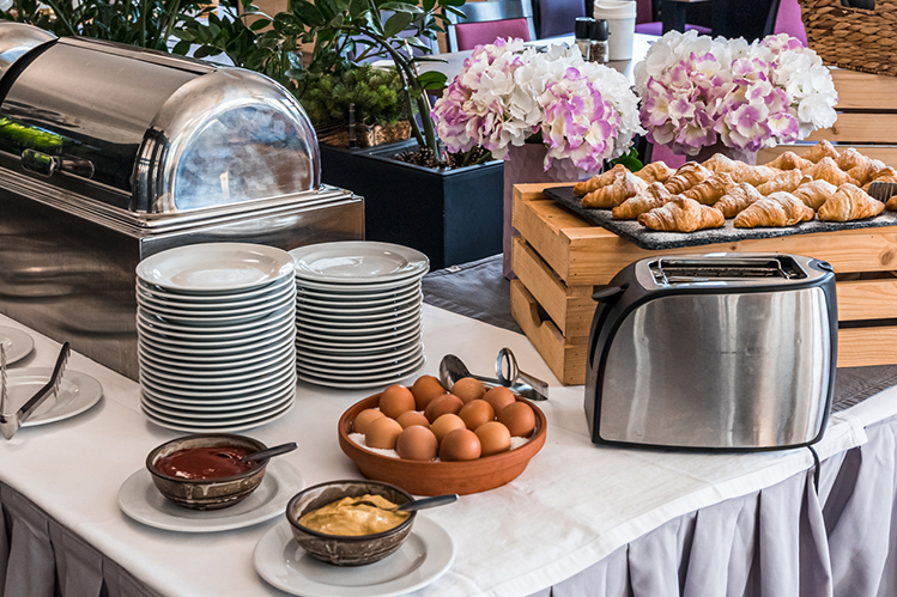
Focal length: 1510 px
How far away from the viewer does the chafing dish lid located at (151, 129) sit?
188.5 centimetres
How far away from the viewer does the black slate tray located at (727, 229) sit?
183.7 centimetres
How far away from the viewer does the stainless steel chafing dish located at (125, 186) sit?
190.4 centimetres
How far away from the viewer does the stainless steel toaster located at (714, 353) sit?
162.9 centimetres
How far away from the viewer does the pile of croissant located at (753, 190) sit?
189.6 centimetres
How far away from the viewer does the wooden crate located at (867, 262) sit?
188.0 centimetres
